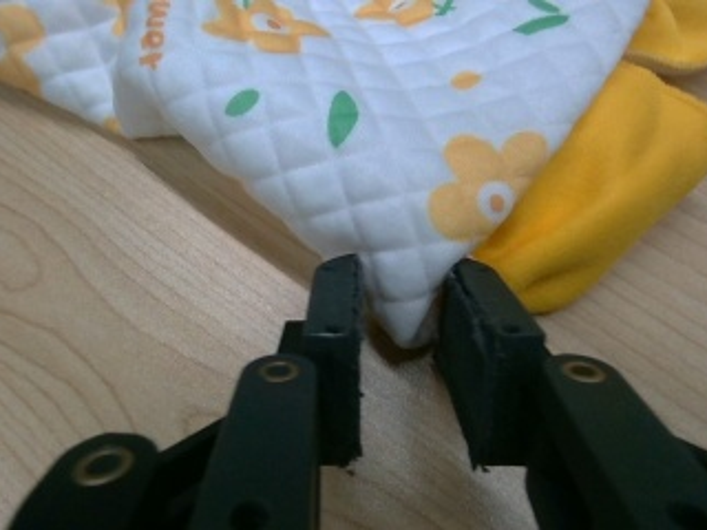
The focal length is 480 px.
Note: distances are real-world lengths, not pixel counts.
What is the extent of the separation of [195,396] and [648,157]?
0.380 ft

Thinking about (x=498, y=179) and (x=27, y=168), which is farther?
(x=27, y=168)

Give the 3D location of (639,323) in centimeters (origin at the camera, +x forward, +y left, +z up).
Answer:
(11.4, -6.9, -1.4)

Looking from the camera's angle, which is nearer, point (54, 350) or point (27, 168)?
point (54, 350)

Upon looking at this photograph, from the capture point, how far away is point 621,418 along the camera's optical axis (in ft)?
0.20

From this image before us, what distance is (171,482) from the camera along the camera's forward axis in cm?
6.3

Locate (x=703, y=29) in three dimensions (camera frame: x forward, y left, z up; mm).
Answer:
(140, -104, 70)

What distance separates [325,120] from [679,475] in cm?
7.6

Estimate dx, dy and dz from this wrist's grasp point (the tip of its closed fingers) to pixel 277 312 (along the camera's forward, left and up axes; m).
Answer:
(0.003, 0.028, -0.003)

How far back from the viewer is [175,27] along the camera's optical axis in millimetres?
100

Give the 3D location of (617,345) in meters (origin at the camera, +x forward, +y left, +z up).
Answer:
(0.112, -0.062, -0.019)

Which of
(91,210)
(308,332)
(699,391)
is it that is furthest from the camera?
(91,210)

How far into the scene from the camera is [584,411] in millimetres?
61

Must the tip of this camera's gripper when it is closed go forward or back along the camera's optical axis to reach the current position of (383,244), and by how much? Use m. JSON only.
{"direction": "back", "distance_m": 0.024}

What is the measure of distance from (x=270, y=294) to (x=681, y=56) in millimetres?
136

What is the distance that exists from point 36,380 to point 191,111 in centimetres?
7.0

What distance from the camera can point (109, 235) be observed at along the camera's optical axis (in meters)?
0.12

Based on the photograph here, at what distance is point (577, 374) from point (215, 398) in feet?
0.24

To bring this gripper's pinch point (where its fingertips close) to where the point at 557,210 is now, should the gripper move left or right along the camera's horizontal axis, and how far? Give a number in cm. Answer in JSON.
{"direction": "right", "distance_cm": 3.7}

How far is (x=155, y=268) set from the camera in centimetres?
12.0

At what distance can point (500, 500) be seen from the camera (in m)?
0.10

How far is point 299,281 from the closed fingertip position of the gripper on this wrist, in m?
0.03

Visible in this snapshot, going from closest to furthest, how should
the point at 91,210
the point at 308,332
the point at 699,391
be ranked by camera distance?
the point at 308,332 < the point at 699,391 < the point at 91,210

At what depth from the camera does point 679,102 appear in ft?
0.36

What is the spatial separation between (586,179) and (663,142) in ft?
0.07

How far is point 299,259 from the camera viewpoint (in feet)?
0.40
